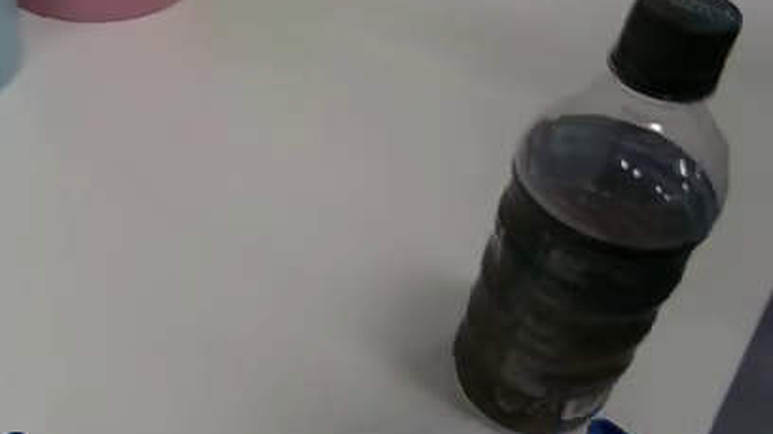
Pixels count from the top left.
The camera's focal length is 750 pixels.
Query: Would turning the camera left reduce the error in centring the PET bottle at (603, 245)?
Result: no
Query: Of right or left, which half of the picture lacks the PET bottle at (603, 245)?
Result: left
